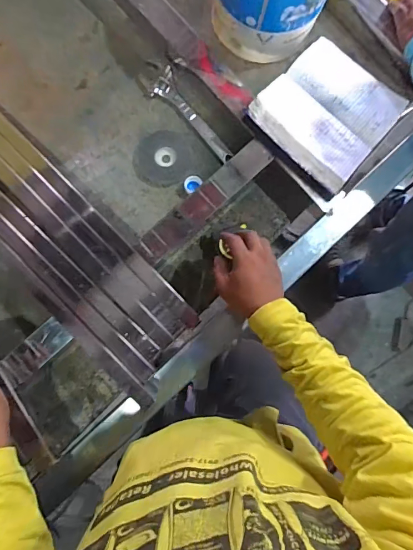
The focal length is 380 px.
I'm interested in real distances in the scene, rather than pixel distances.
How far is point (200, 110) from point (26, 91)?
32.1 centimetres

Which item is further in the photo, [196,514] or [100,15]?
[100,15]

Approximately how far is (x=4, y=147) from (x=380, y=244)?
2.959 feet

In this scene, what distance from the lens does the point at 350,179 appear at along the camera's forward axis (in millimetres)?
655

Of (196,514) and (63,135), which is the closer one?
(196,514)

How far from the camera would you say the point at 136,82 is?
2.321ft

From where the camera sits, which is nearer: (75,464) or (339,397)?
(339,397)

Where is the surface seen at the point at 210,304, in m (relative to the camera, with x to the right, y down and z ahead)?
(0.008, 0.057, 0.720)

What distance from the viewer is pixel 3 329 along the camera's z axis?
2.227 feet

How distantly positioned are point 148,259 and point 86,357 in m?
0.202

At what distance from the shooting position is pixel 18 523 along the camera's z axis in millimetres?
432

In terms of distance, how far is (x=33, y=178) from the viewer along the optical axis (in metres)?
0.634

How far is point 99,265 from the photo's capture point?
1.956 feet

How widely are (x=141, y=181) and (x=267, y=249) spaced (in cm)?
28.0

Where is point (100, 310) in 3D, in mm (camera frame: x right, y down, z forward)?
(-168, 56, 598)

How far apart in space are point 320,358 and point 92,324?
0.350 metres

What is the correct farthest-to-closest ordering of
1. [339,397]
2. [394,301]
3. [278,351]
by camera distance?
[394,301]
[278,351]
[339,397]

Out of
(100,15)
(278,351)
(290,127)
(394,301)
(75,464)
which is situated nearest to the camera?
(278,351)

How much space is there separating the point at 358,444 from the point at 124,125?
0.632 meters

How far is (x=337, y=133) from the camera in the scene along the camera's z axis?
67.4 centimetres

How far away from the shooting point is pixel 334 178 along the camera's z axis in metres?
0.644

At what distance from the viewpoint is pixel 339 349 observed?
149.8 centimetres

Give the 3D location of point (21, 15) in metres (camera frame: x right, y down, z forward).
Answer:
(-0.352, -0.495, 0.719)
